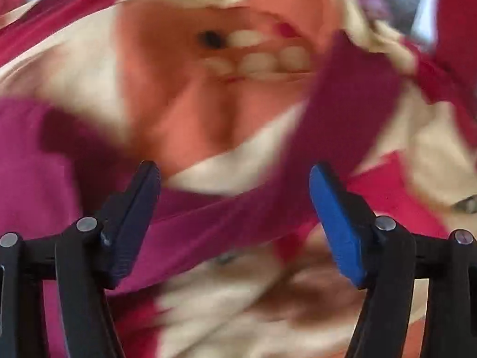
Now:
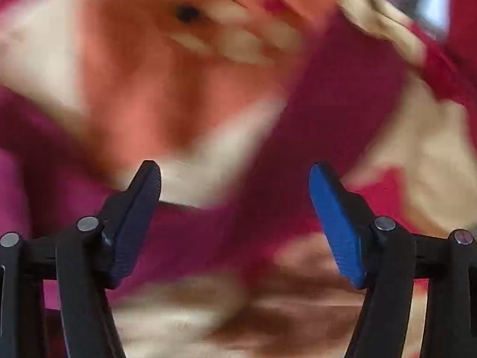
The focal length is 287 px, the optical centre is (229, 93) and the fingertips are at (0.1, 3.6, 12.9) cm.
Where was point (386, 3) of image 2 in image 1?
[382, 25]
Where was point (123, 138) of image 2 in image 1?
[168, 146]
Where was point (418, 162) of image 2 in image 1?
[416, 150]
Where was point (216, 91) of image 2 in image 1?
[247, 104]
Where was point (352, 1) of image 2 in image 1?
[354, 25]
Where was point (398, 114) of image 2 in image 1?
[397, 115]
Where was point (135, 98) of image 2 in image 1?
[175, 112]
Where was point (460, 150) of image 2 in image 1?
[452, 139]
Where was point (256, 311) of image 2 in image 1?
[290, 283]
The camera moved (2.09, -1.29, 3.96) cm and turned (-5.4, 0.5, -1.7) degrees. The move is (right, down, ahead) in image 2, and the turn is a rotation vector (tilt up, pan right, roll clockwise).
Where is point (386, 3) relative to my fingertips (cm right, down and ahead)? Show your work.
Match in image 1: (382, 25)
Lens distortion: too large to triangulate
Depth by eye: about 26.2 cm
Right of the camera: about 16.6 cm
Down from the camera: about -9.5 cm
From the fingertips = (right, down, depth) - fingertips = (16.6, -9.5, 26.2) - (0.1, 3.6, 12.9) = (16.5, -13.1, 13.3) cm
Between the fingers? no
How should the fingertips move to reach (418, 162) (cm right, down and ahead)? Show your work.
Match in image 1: (416, 150)
Lens distortion: large, but it mostly cancels out here
Without the rotation = (416, 150) rotated by (5.4, -0.5, 1.7) degrees = (408, 127)
Parallax in y = 127 - 162 = -35 px
Pixels from centre = 127 - 93 = 34 px
Depth = (focal length * move down - pixels from centre * move ahead) / parallax = (287 * (-1.29) - 34 * 3.96) / (-35) = (-370.23 - 134.64) / (-35) = -504.87 / (-35) = 14.4 cm
Right of the camera: about 11.5 cm
Down from the camera: about 4.2 cm
From the fingertips = (right, down, depth) - fingertips = (11.5, 4.2, 14.4) - (0.1, 3.6, 12.9) = (11.4, 0.6, 1.5) cm
Between the fingers? no
